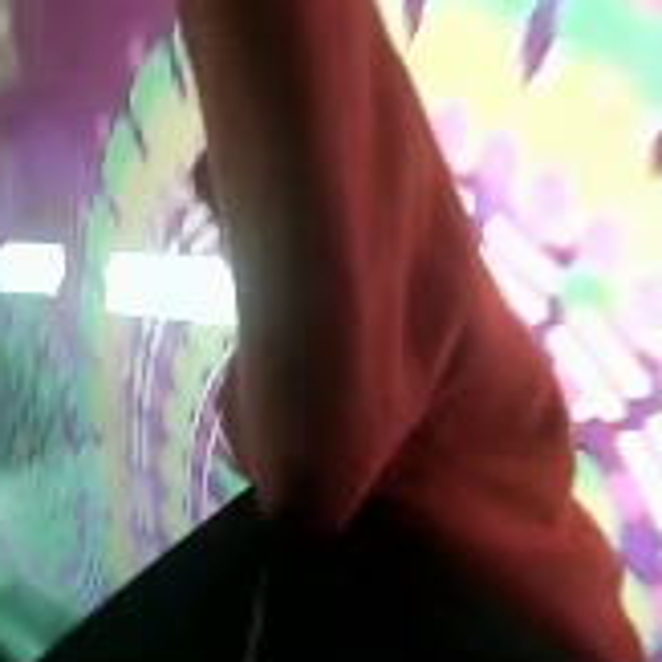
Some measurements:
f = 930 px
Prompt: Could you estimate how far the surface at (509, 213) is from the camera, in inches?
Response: about 13.1 inches

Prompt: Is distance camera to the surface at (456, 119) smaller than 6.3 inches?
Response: nope

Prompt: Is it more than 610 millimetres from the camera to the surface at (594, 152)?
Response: nope

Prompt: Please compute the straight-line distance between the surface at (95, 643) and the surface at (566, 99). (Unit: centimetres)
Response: about 25.9 centimetres

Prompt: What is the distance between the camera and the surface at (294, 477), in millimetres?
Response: about 133 millimetres

